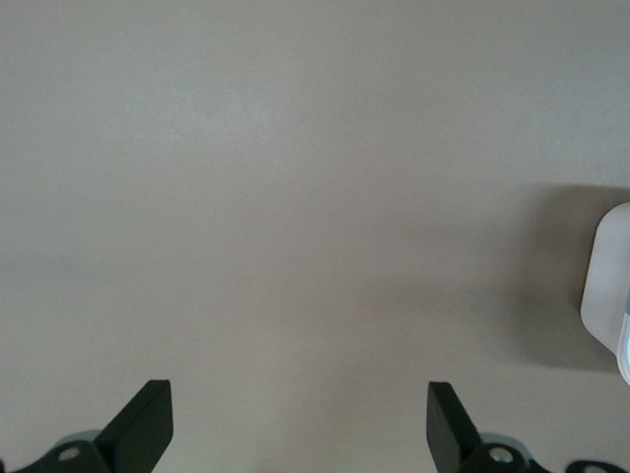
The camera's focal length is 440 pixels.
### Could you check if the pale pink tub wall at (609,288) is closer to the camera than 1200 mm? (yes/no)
yes

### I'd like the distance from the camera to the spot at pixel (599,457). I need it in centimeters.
63.5 cm

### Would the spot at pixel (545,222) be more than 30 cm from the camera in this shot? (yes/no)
yes

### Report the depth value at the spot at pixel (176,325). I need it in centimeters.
63.9 cm

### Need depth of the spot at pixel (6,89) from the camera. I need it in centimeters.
59.6 cm

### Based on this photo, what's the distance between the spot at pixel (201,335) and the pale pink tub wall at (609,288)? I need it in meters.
0.547 m

